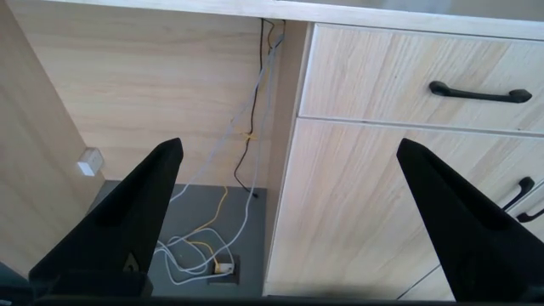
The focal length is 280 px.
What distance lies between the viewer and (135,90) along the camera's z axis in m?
0.91

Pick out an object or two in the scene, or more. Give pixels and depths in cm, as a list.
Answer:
- drawer (408, 72): 32.6 cm

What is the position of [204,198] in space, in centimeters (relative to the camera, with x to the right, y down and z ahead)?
(-27.0, 13.3, 118.3)

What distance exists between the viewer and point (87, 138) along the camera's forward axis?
106.9 centimetres

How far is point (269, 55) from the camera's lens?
0.79 meters

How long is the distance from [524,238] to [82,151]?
124.3 cm

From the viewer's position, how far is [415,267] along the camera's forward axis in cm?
68.2

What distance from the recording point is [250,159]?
1.10 m

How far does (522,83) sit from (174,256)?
1.03 metres

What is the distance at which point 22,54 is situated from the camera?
79.5 cm

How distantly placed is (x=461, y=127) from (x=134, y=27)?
79.4 cm

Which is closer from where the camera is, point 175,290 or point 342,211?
point 342,211

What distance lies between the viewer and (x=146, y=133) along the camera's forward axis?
1038 mm

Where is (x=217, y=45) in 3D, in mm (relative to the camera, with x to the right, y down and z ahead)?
(-148, -332, 794)

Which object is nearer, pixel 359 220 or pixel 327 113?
pixel 327 113

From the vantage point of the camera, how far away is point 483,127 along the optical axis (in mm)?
380

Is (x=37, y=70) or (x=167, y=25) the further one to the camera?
(x=37, y=70)

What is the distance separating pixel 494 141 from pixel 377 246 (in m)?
0.31
